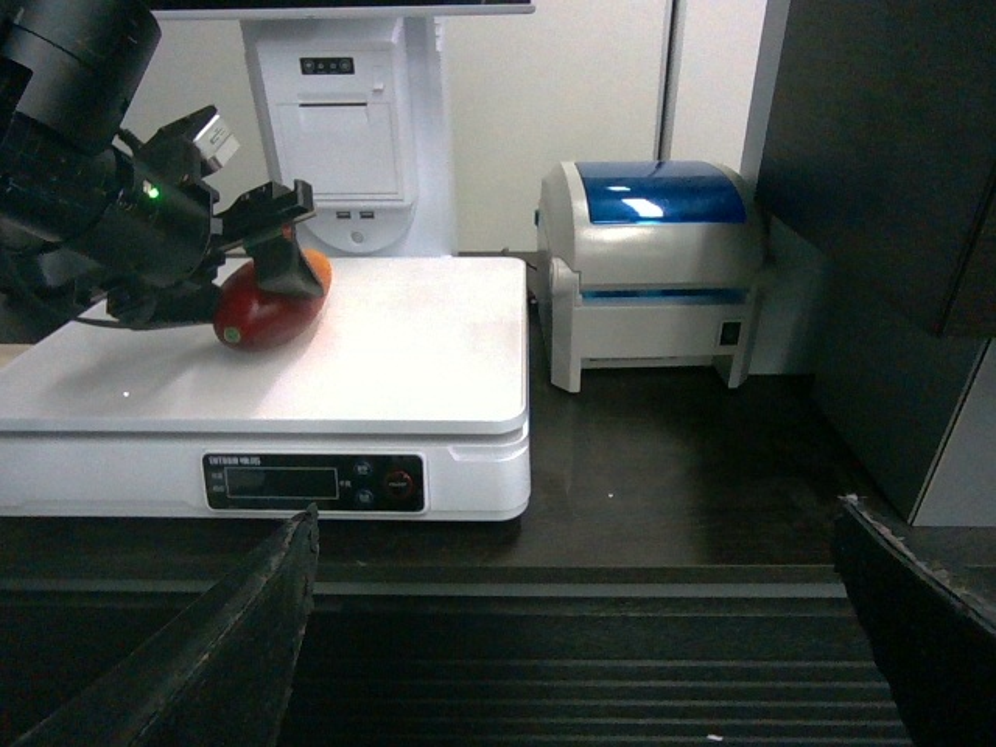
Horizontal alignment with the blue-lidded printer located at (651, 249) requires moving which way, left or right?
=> right
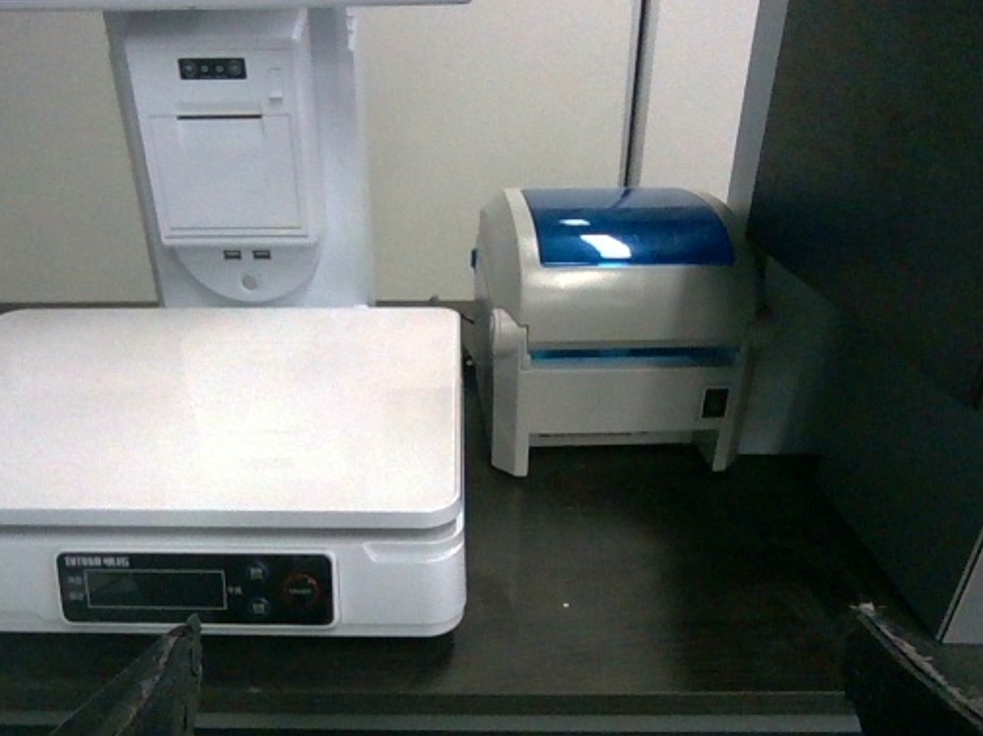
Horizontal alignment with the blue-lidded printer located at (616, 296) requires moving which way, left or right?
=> right
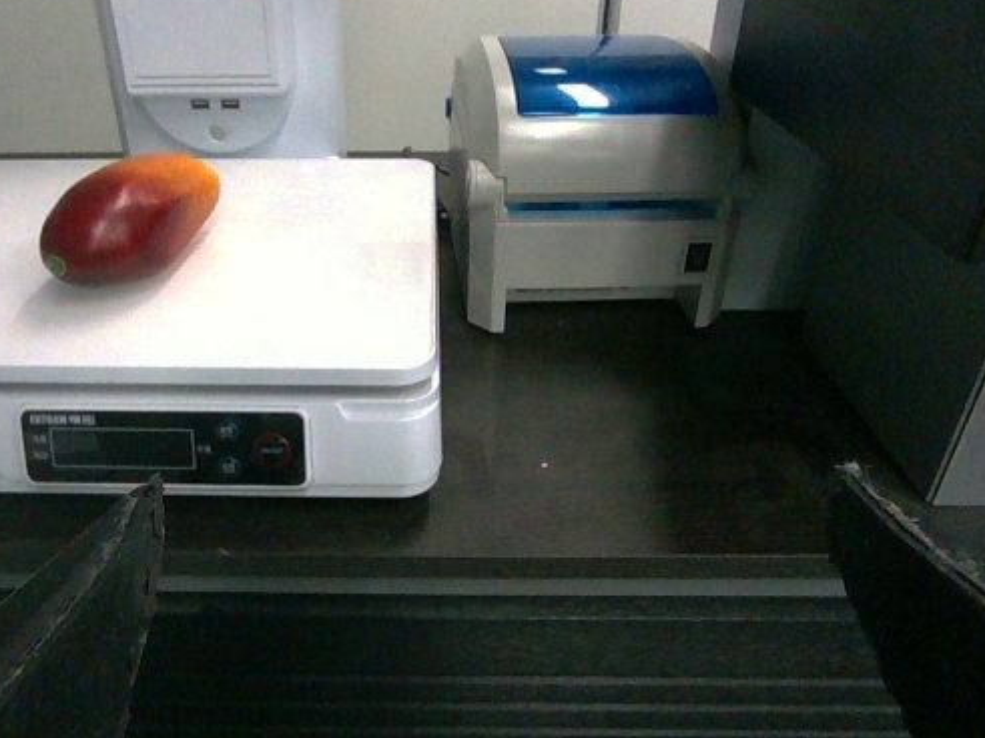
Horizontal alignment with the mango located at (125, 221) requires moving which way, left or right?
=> left
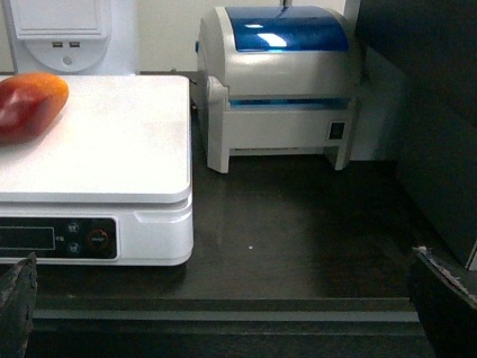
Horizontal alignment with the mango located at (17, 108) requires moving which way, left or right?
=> left
